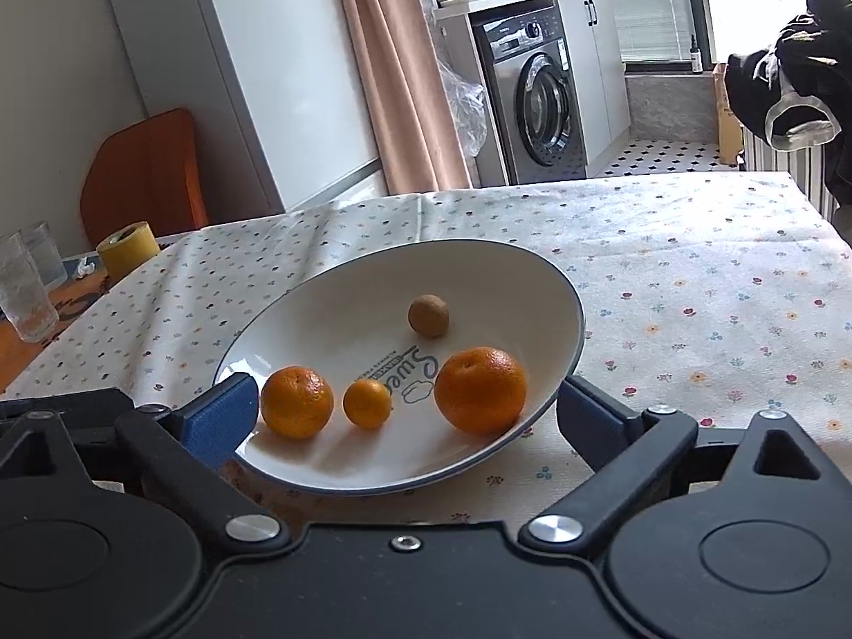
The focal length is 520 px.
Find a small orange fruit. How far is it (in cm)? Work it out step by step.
Position in the image: (480, 391)
Edges: (434, 391), (526, 391)
Size in the image = 526 - 434 = 92 px
True size ≈ 4.2 cm
Distance = focal length · true size / size in the image = 520 · 4.2 / 92 = 23.7 cm
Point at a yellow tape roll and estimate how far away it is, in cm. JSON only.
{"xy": [131, 247], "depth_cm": 58.6}
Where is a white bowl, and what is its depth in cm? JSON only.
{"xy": [341, 325], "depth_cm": 34.3}
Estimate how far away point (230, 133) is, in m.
1.098
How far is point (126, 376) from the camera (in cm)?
37.5
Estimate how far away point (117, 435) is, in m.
0.080
